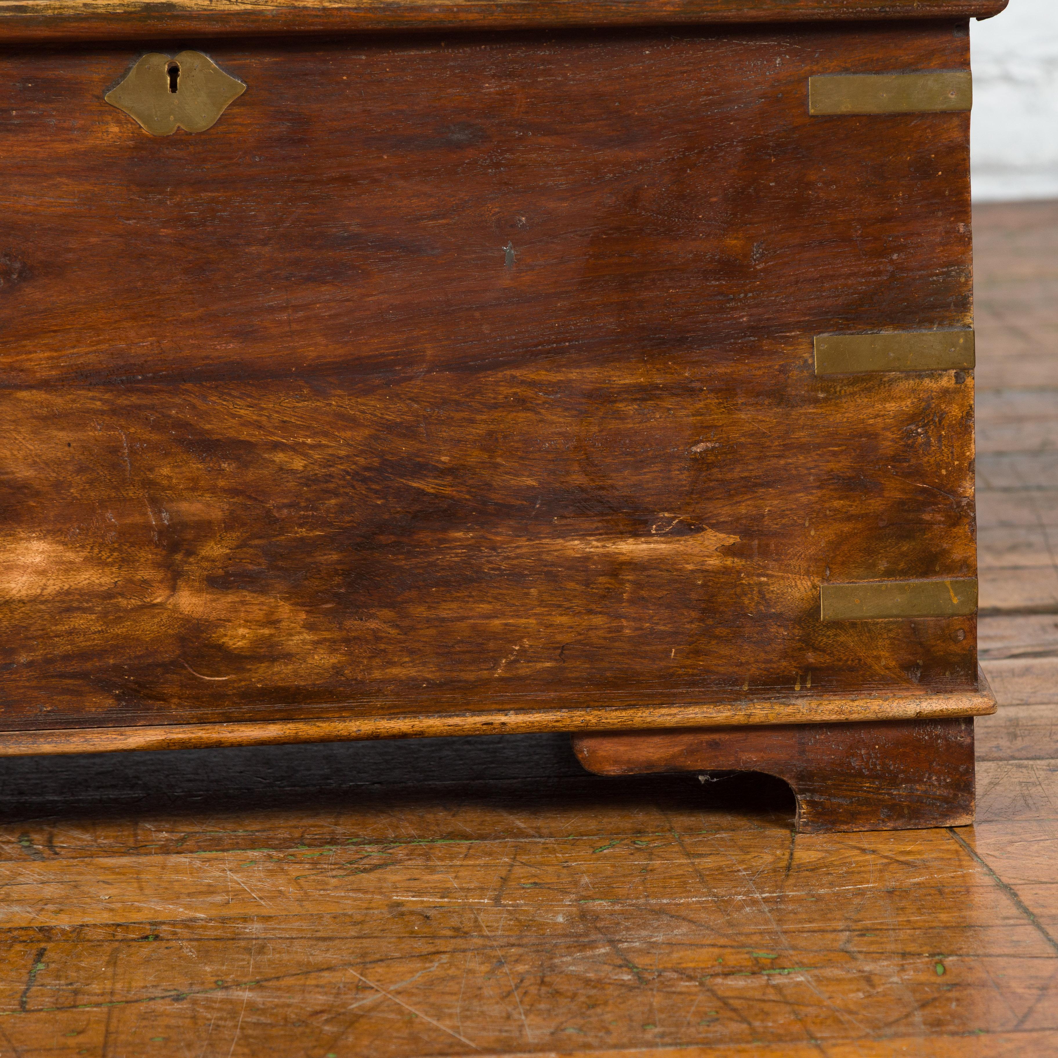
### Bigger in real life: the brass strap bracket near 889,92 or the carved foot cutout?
carved foot cutout

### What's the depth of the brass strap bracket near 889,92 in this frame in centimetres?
117.9

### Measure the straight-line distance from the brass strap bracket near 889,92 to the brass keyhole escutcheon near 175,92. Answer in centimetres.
34.5

